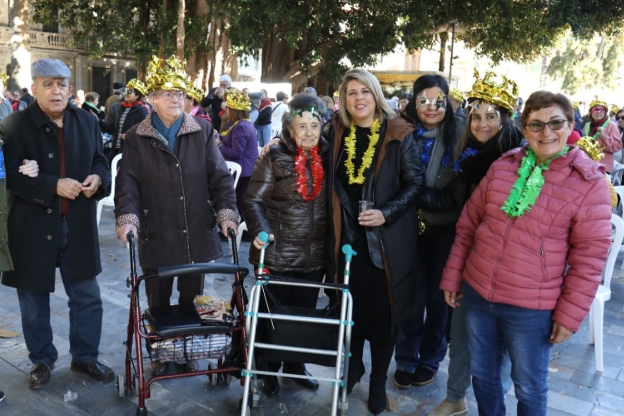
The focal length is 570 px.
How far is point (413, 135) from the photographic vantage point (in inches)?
145

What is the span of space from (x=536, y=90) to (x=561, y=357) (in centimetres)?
254

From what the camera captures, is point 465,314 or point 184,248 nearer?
point 465,314

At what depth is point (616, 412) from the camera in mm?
3637

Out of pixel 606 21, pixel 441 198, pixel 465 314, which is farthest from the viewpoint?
pixel 606 21

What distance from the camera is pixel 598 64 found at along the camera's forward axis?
150 ft

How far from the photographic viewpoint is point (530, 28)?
1605 cm

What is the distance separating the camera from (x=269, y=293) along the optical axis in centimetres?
315

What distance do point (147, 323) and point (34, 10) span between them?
63.3ft

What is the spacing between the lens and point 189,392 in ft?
11.9

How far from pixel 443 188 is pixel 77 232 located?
2305mm

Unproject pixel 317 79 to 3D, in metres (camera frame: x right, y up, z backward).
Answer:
(0.19, 4.54, -20.19)

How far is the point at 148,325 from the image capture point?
3170 millimetres

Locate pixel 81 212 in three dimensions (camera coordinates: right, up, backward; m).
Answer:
(-1.45, -0.03, -3.61)

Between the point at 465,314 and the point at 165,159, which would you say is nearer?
the point at 465,314

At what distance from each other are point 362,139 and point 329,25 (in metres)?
15.3

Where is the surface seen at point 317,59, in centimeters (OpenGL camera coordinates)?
(18, 478, -1838)

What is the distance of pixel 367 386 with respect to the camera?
12.6ft

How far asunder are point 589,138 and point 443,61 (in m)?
19.1

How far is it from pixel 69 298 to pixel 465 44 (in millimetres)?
20222

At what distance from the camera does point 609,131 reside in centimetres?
873

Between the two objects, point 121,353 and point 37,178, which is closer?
point 37,178

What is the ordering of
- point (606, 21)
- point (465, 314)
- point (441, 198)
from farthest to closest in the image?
point (606, 21)
point (441, 198)
point (465, 314)
